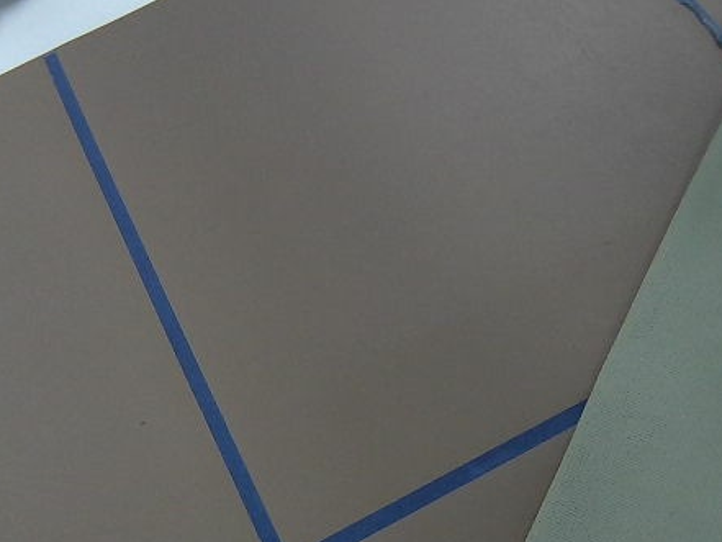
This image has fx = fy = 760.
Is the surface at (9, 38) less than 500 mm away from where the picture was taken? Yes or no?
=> no
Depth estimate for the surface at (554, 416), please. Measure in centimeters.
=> 42.8 cm
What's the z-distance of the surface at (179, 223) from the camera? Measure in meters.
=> 0.489 m
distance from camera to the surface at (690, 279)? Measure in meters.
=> 0.453 m
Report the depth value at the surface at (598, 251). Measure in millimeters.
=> 464 mm
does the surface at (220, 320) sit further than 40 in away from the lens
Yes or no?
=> no
